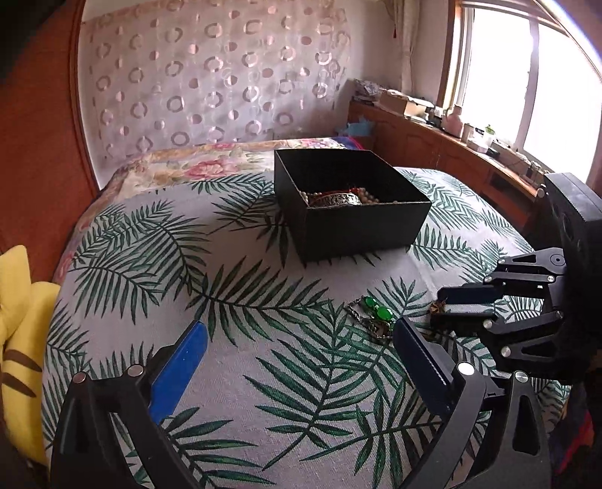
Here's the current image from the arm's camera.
Q: How far away does the spot at pixel (354,260) sit from the point where this was shot (feet)?
A: 0.7
Q: So how far is the spot at pixel (417,342) from the spot at pixel (146,101) (feet)?
A: 7.0
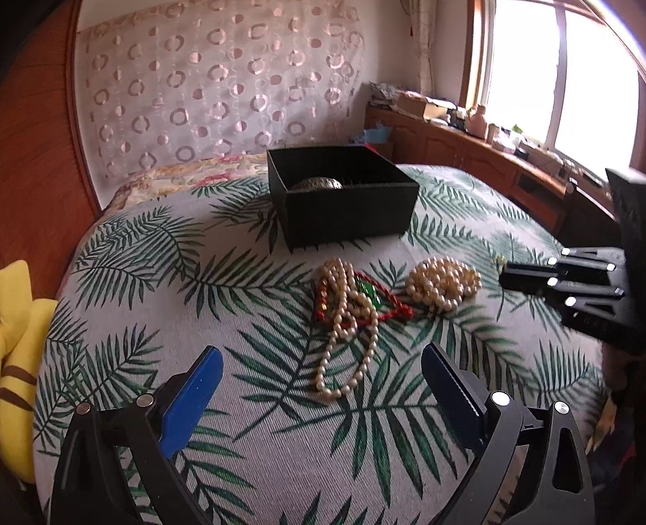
Q: How far away does the spot at pixel (375,188) sit from the point where this was shot (feet)?
A: 0.7
Q: So how far is the spot at pixel (375,188) from the spot at pixel (354,77) (feet)?
A: 7.2
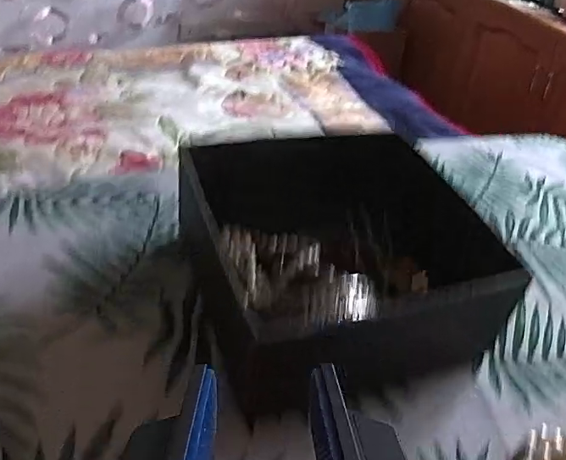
Q: How far away does the spot at pixel (394,126) sit from the point where this was shot (feet)?
A: 3.7
Q: So how far is the spot at pixel (521,204) from the spot at pixel (108,153) (feet)?
A: 2.3
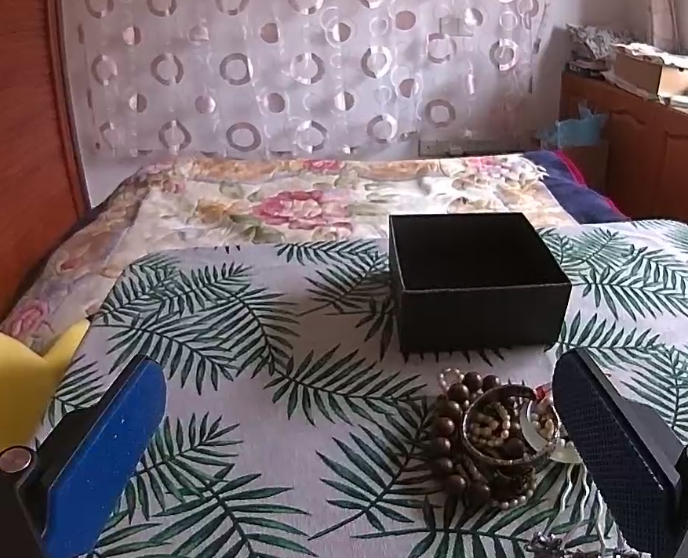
Q: How far away does the spot at pixel (44,38) sit from the point where this was shot (feet)?
A: 3.2
Q: So how far is the spot at pixel (369,396) from the spot at pixel (582,192) (feet)?
A: 4.1
